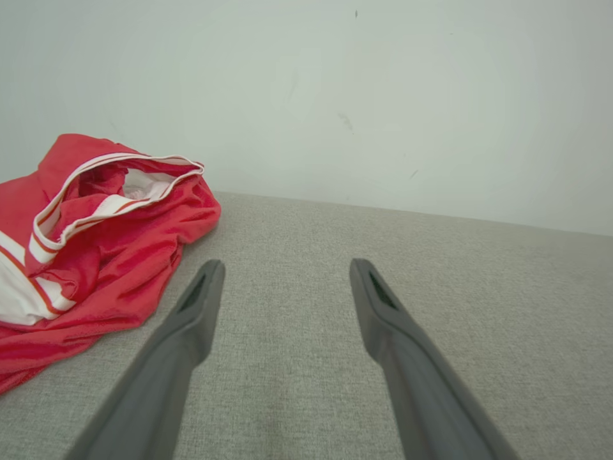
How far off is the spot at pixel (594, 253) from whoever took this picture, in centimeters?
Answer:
Approximately 43.2 centimeters
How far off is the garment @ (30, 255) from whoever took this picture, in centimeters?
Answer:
Approximately 17.6 centimeters
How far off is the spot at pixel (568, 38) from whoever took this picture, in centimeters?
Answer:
Approximately 54.7 centimeters
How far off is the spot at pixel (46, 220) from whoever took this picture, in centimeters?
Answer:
Approximately 19.4 centimeters
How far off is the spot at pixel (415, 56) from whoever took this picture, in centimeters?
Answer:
Approximately 53.7 centimeters
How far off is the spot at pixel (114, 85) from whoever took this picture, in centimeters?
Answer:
Approximately 51.3 centimeters
